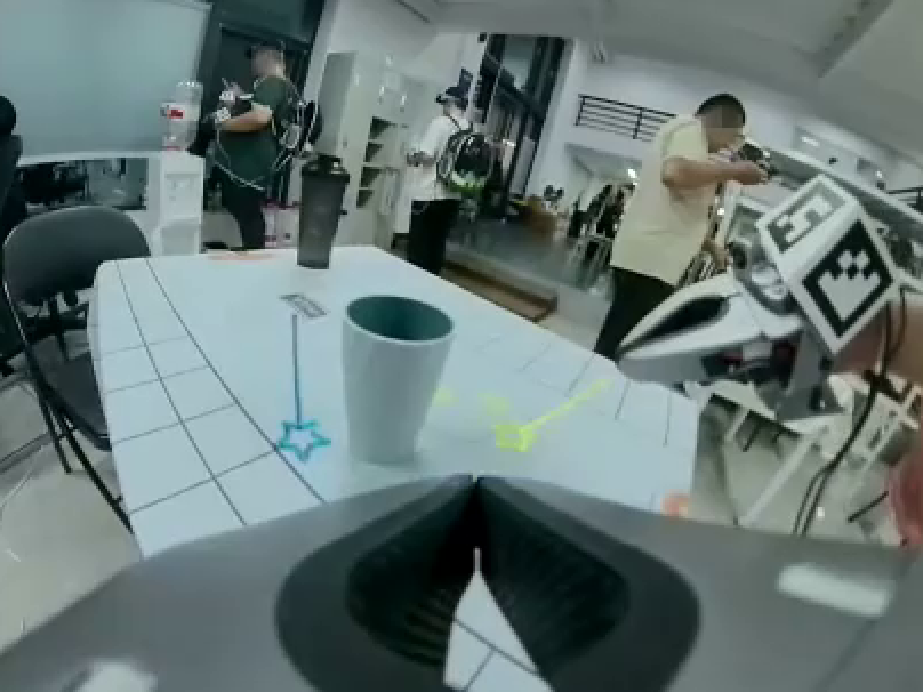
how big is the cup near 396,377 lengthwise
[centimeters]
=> 13.8 centimeters
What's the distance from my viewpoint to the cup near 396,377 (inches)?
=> 8.6 inches
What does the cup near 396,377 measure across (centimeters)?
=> 6.6 centimeters
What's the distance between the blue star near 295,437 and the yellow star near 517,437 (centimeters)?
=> 20.6 centimeters
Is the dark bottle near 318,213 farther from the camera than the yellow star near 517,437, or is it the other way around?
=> the dark bottle
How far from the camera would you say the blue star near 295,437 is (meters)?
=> 0.257 meters
